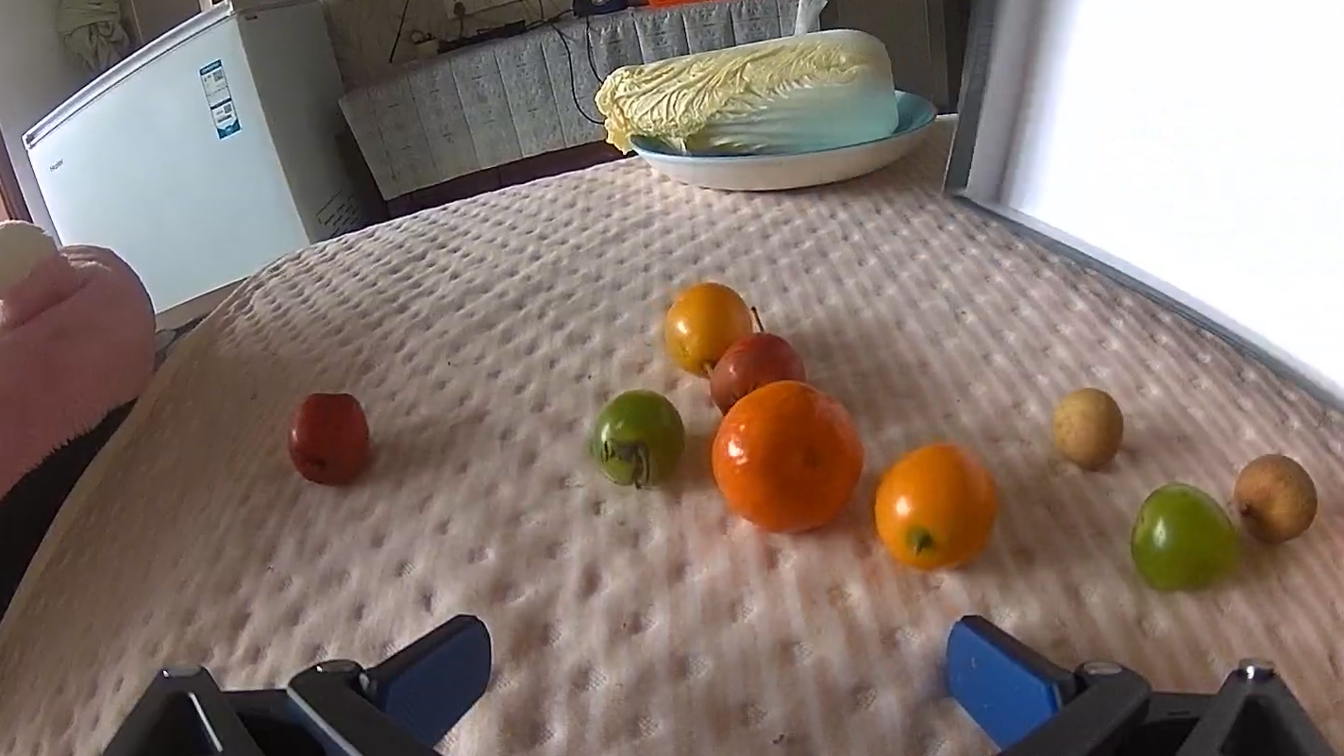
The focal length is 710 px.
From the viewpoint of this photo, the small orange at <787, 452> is 17.7 centimeters away.
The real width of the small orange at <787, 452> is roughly 3.9 centimeters.
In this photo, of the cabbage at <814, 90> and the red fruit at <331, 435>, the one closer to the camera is the red fruit.
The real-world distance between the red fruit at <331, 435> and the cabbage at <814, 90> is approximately 32.9 centimeters.
